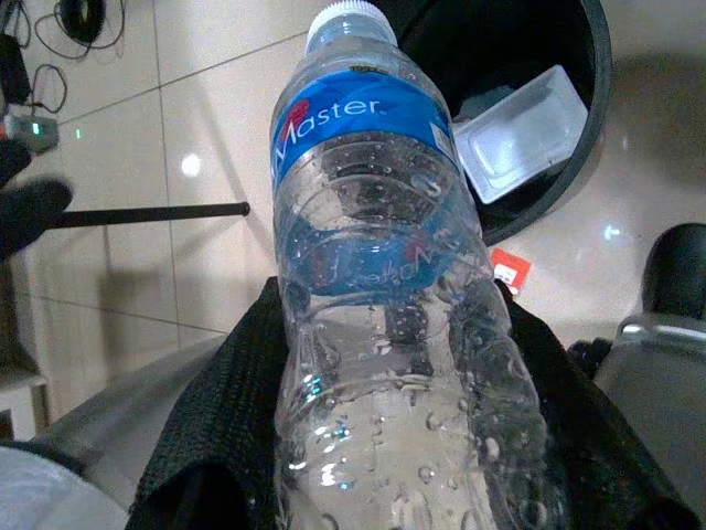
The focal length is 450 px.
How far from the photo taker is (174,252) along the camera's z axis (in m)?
1.01

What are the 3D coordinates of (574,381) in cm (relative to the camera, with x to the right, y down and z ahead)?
(3.3, 1.8, 6.7)

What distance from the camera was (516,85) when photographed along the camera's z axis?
0.53m

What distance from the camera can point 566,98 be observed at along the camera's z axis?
0.48m

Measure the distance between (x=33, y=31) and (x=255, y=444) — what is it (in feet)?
5.46

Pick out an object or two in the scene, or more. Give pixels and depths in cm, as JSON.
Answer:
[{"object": "bottle", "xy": [382, 299], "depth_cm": 7.1}]

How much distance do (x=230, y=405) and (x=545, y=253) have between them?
55.2 cm

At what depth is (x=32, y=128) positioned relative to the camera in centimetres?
124.1

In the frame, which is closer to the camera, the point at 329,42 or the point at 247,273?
the point at 329,42

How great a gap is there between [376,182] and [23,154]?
0.23 meters

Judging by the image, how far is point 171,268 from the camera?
3.369 ft

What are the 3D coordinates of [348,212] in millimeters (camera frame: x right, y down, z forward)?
(-1, -9, 86)

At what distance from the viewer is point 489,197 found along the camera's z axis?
525 mm

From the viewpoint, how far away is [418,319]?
71 millimetres

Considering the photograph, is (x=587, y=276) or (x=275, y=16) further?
(x=275, y=16)

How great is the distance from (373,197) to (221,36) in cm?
91.3

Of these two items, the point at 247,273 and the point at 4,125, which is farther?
the point at 4,125

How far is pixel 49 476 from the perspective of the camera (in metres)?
0.23
